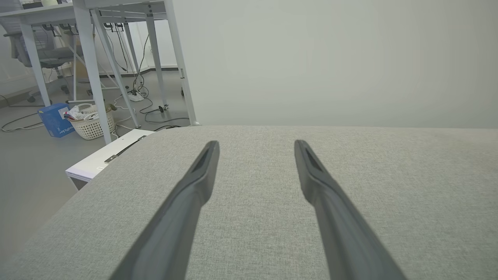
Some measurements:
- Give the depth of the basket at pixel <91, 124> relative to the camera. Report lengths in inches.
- 47.4 in
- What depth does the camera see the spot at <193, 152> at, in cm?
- 38.1 cm
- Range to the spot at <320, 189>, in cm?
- 7.6 cm
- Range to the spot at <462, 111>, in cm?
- 57.6 cm
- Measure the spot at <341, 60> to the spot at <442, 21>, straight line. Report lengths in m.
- 0.265 m
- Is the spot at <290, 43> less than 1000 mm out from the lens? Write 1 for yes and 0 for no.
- 1
